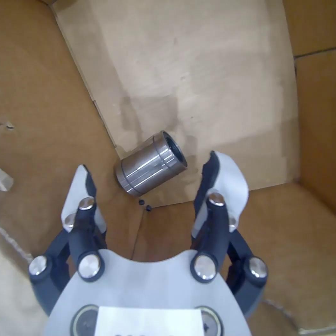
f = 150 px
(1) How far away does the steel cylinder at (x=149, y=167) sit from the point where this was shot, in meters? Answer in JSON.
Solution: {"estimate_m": 0.162}
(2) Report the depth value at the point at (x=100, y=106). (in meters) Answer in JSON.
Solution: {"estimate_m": 0.178}
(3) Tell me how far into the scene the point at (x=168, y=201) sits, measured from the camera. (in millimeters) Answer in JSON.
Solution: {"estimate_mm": 236}
